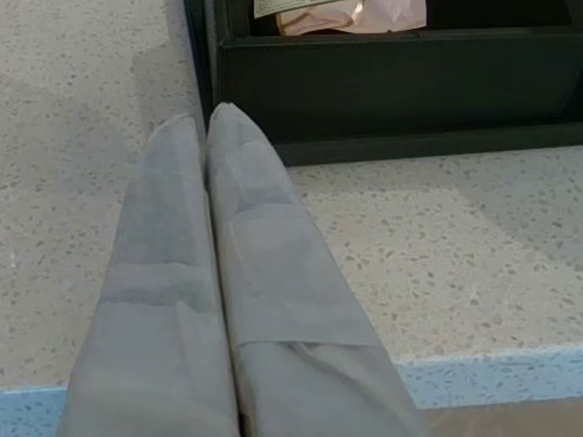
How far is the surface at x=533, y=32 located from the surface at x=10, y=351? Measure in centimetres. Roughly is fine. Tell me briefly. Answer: Measured in 3D, the distance from the surface at x=533, y=32 to the surface at x=10, y=351 is 26 cm.
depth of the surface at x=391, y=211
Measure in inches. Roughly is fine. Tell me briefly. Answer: The camera is separated from the surface at x=391, y=211 by 15 in.
